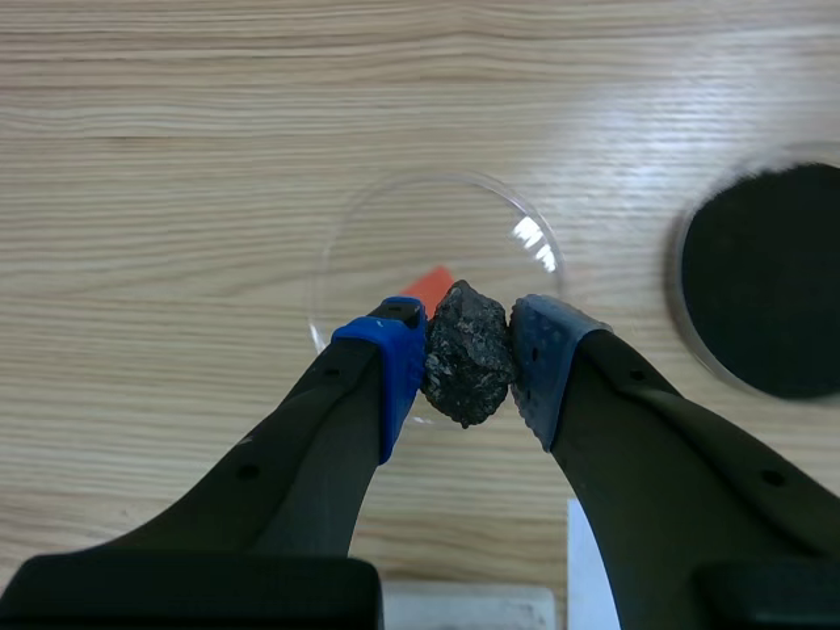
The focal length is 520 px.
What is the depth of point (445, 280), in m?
0.188
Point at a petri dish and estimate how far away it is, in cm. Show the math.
Pixel: (418, 223)
Edge pixels: (312, 272), (548, 225)
Apparent span = √((548 − 312)² + (272 − 225)²) = 241 px
True span ≈ 8.8 cm
Depth = focal length × true span ÷ apparent span = 520 × 8.8 ÷ 241 = 19.0 cm
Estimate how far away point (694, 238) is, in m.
0.177
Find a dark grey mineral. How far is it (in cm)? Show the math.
Pixel: (470, 370)
Edge pixels: (435, 407), (501, 306)
Apparent span = √((501 − 435)² + (407 − 306)²) = 121 px
True span ≈ 3.4 cm
Depth = focal length × true span ÷ apparent span = 520 × 3.4 ÷ 121 = 14.6 cm
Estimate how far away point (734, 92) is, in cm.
18.6
